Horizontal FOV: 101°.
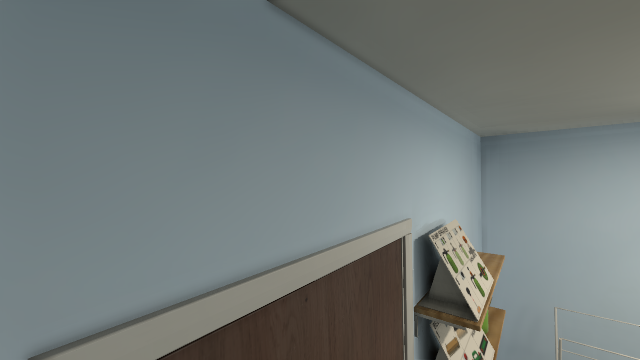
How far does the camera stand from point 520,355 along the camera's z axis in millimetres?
2080

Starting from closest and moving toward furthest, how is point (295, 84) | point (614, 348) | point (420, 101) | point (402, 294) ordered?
point (295, 84)
point (402, 294)
point (420, 101)
point (614, 348)

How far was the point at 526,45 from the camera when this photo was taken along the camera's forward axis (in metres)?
0.62

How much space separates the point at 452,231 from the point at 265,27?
107.3 centimetres

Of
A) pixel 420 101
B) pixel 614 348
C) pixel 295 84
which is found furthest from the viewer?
pixel 614 348

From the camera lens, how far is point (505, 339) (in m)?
2.14

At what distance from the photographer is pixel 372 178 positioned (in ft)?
2.40

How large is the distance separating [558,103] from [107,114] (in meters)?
1.57

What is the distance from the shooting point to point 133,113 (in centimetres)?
29.6

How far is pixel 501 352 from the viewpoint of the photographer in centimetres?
215.7

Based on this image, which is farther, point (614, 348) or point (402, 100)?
point (614, 348)

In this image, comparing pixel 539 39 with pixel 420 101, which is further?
pixel 420 101

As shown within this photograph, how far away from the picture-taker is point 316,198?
54.3 cm

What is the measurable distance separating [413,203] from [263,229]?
2.281ft

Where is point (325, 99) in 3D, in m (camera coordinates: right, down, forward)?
(0.012, -0.172, 0.569)

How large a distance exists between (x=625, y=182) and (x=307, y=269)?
2.34 m

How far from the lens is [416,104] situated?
1.01m

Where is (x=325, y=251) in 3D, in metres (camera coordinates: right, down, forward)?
(0.011, 0.146, 0.545)

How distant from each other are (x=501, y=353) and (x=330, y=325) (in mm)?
2402

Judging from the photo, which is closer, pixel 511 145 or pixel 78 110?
pixel 78 110

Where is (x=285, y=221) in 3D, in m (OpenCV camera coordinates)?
(-0.062, 0.074, 0.475)

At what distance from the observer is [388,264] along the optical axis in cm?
81.2

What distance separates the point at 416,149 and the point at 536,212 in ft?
5.38
